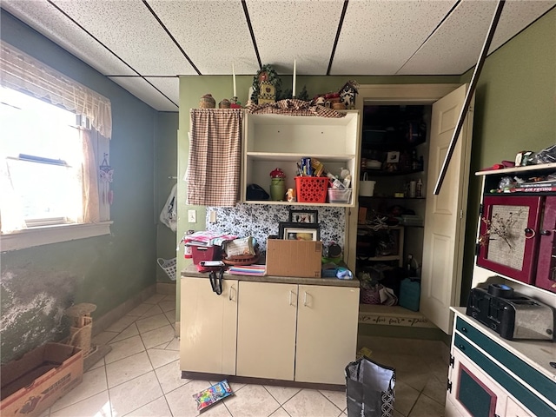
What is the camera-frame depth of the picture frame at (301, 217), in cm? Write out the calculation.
Edges: (288, 215), (318, 217)
True size across the view ~ 26.0 cm
Size in the image = sqrt((318 - 288)**2 + (217 - 215)**2) = 30 px
Focal length ~ 230 px
Distance from the camera = focal length * true size / size in the image = 230 * 26.0 / 30 = 199.3 cm
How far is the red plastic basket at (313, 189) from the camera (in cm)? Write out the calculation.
Edges: (295, 188), (328, 188)
True size across the view ~ 25.5 cm
Size in the image = 328 - 295 = 33 px
Distance from the camera = focal length * true size / size in the image = 230 * 25.5 / 33 = 177.7 cm
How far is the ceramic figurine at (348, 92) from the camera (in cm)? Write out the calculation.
Edges: (352, 80), (346, 108)
True size across the view ~ 22.2 cm
Size in the image = sqrt((352 - 346)**2 + (108 - 80)**2) = 29 px
Distance from the camera = focal length * true size / size in the image = 230 * 22.2 / 29 = 176.1 cm
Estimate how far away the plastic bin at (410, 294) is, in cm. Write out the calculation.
Edges: (411, 277), (408, 309)
True size across the view ~ 30.4 cm
Size in the image = sqrt((411 - 408)**2 + (309 - 277)**2) = 32 px
Distance from the camera = focal length * true size / size in the image = 230 * 30.4 / 32 = 218.5 cm
